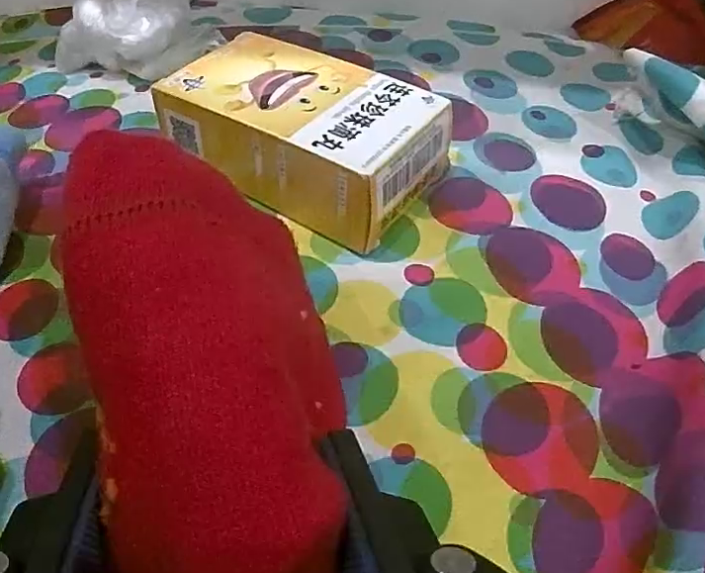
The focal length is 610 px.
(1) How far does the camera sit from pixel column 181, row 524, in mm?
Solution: Roughly 80 mm
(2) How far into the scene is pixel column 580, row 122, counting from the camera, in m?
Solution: Roughly 0.23 m
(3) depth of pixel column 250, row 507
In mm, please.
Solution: Roughly 80 mm
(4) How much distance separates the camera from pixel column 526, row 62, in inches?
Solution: Roughly 10 in
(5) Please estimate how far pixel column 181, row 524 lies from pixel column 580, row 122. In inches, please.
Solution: Roughly 9 in
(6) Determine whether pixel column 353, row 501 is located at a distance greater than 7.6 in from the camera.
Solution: No
